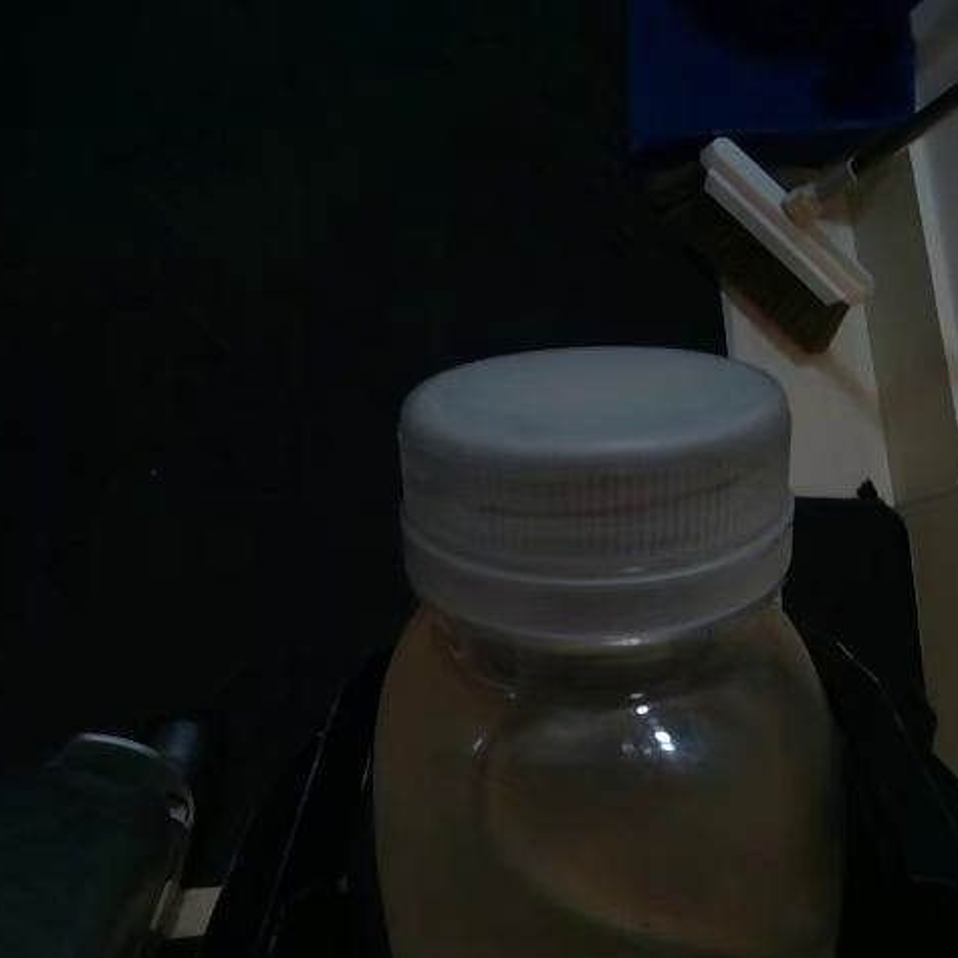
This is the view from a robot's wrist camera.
Q1. Grasp planning: width of the white cap?
Options: 1.3 inches | 0.9 inches | 0.6 inches
A1. 1.3 inches

Q2. how far away is the bottle from the camera in this shot
Options: 2.5 inches | 4.7 inches
A2. 2.5 inches

